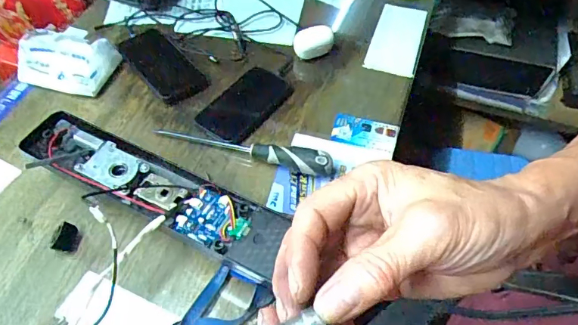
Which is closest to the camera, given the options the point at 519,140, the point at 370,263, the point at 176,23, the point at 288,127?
the point at 370,263

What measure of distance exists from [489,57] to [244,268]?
878 mm

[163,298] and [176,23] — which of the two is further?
[176,23]

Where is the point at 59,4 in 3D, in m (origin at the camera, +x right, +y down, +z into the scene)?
(-0.457, -0.315, 0.881)

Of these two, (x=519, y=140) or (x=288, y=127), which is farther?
(x=519, y=140)

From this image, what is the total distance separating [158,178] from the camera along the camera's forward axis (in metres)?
0.52

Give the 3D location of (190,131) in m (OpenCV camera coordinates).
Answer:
(-0.141, -0.045, 0.633)

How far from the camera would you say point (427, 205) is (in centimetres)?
20.5

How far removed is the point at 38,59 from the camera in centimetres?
71.6

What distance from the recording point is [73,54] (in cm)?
69.9

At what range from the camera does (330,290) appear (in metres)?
0.19

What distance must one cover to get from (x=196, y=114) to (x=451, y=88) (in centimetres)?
69.0

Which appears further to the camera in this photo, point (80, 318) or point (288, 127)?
point (288, 127)

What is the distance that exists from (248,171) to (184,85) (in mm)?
185

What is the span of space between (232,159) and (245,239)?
6.85 inches

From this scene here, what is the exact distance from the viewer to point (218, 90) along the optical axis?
68.2cm

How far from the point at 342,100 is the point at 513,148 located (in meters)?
0.67

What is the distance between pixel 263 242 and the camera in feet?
1.49

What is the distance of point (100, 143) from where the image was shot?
1.802 feet

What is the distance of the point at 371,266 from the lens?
0.637ft

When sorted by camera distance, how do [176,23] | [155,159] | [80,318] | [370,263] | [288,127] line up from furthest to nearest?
[176,23], [288,127], [155,159], [80,318], [370,263]

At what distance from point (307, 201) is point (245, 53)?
53.5 centimetres

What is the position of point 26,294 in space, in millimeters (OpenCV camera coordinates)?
(-301, 152, 509)
